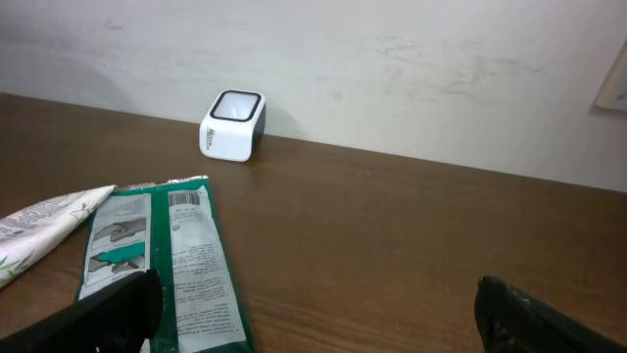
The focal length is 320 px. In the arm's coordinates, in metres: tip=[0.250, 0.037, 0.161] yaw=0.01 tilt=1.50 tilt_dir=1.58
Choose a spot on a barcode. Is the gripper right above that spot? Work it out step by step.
Barcode: at (188, 197)
Where the gripper would land: below the image
Gap right in the image: about -0.152 m
Gap up in the image: about 0.283 m
Image right, in the arm's axes = (cos(yaw), sin(yaw)) = (cos(0.01), sin(0.01)) = (1.000, 0.010)
Image up, in the arm's axes = (-sin(yaw), cos(yaw)) = (-0.010, 1.000)
Move = gap right * image right + gap up * image up = -0.152 * (1.000, 0.010) + 0.283 * (-0.010, 1.000) = (-0.155, 0.281) m
Goal = tip + move = (0.250, 0.037) + (-0.155, 0.281) = (0.095, 0.318) m
Distance to move = sqrt((-0.155)^2 + 0.281^2) = 0.321 m
Lined up (within 0.02 m)? 0.321 >= 0.02, so no
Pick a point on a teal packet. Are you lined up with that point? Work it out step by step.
Teal packet: at (153, 224)
Where the gripper would land: below the image
Gap right in the image: about -0.173 m
Gap up in the image: about 0.225 m
Image right, in the arm's axes = (cos(yaw), sin(yaw)) = (cos(0.01), sin(0.01)) = (1.000, 0.010)
Image up, in the arm's axes = (-sin(yaw), cos(yaw)) = (-0.010, 1.000)
Move = gap right * image right + gap up * image up = -0.173 * (1.000, 0.010) + 0.225 * (-0.010, 1.000) = (-0.175, 0.223) m
Goal = tip + move = (0.250, 0.037) + (-0.175, 0.223) = (0.075, 0.260) m
Distance to move = sqrt((-0.175)^2 + 0.223^2) = 0.283 m
Lined up (within 0.02 m)? 0.283 >= 0.02, so no
